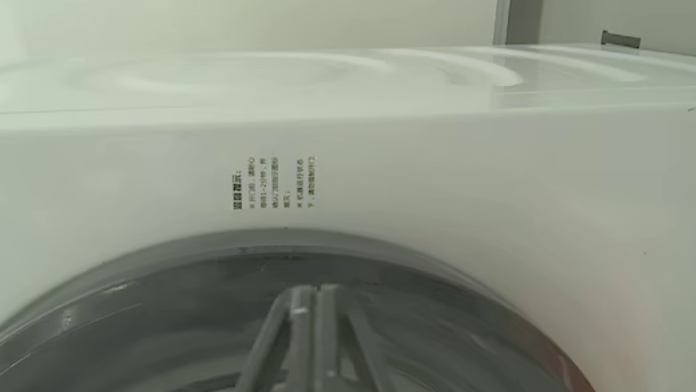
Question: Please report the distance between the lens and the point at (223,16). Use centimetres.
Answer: approx. 99.8 cm

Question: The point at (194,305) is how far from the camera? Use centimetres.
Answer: approx. 37.7 cm

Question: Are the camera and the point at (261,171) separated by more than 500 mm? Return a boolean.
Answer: false

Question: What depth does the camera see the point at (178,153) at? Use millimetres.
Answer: approx. 382 mm

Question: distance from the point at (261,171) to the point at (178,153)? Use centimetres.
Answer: approx. 4.8 cm

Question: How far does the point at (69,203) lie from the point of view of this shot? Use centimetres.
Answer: approx. 37.8 cm

